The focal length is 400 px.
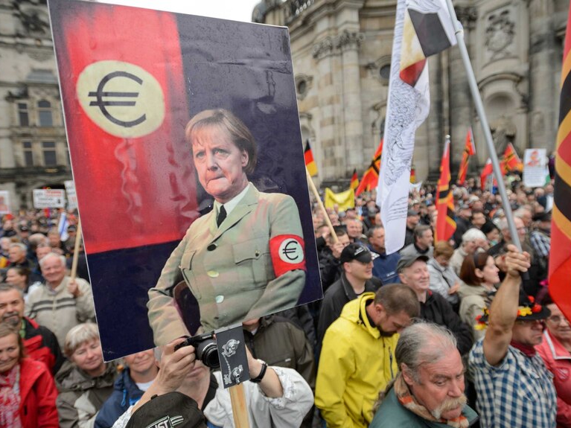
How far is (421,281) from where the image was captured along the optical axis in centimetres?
348

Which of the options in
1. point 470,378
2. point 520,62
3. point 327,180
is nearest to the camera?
point 470,378

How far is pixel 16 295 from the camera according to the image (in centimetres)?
347

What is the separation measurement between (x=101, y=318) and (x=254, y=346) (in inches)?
65.1

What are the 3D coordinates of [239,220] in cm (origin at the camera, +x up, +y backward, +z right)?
(-3, -173, -20)

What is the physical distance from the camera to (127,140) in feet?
5.00

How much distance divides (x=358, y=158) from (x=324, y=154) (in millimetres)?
2372

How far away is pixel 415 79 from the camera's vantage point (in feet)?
10.6

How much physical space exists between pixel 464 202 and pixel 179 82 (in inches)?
472

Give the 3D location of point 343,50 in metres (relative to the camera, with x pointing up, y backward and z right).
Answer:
(8.84, -21.47, 3.14)

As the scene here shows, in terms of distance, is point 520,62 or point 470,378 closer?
point 470,378

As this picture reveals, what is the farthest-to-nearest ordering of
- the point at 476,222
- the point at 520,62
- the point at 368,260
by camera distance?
the point at 520,62
the point at 476,222
the point at 368,260

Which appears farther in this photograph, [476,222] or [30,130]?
[30,130]

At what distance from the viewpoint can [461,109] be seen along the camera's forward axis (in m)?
19.7

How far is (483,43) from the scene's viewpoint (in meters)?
18.7

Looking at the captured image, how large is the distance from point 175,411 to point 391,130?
9.21 feet

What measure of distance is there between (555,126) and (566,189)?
17.5 meters

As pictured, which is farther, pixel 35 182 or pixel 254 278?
pixel 35 182

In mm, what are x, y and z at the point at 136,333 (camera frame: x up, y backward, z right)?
(-464, -1546, -576)

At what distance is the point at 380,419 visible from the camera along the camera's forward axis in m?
1.84

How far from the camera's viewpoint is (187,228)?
5.37 ft

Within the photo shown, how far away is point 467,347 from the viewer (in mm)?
3448

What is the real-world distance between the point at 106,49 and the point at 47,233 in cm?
1251
